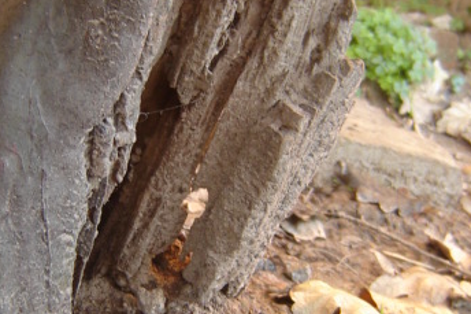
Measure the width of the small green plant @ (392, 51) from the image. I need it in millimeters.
It's about 120mm across.

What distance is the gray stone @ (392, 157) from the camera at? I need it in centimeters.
Approximately 128.7cm.

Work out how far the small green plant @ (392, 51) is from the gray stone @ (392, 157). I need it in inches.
My estimate is 10.5in.

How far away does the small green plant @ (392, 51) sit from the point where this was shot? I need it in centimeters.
Depth: 150.8cm.

